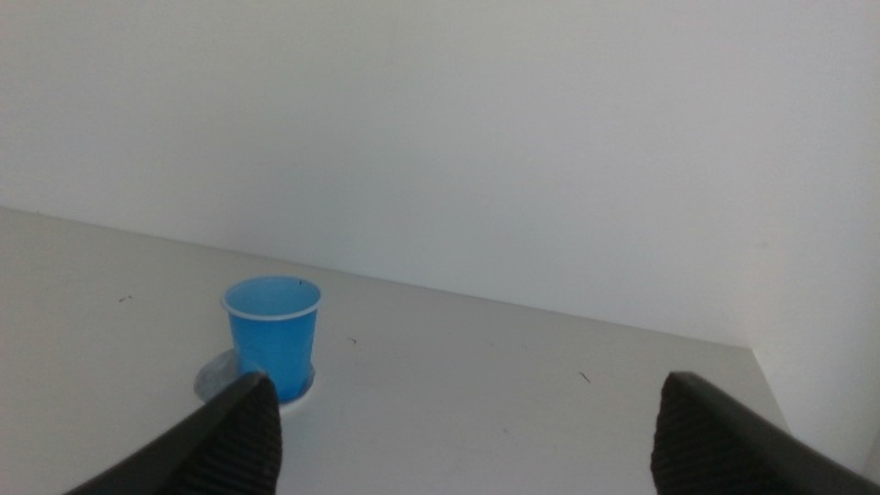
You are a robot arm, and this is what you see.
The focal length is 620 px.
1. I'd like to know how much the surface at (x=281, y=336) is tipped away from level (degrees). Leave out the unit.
81
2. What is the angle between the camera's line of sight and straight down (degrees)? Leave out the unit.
68
